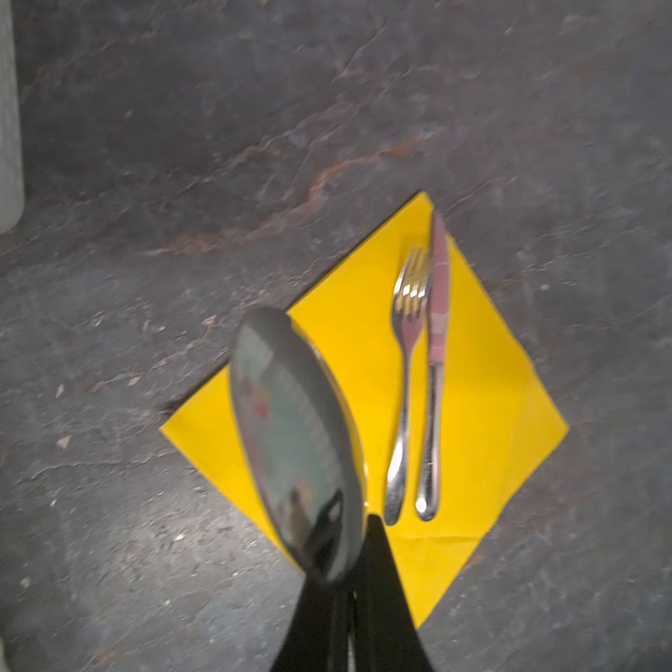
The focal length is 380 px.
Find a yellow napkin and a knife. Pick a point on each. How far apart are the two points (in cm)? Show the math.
Yellow napkin: pixel (502, 425), depth ≈ 26.7 cm
Knife: pixel (428, 502), depth ≈ 24.9 cm
Offset in the image plane ≈ 7.1 cm
Depth offset = 26.7 - 24.9 = 1.8 cm
Total distance = √(offset in the image plane² + depth offset²) = √(7.1² + 1.8²) = 7.3 cm
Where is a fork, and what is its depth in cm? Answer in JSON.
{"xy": [409, 295], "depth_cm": 23.8}
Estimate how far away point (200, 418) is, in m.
0.202
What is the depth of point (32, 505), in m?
0.186
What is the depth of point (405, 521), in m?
0.247
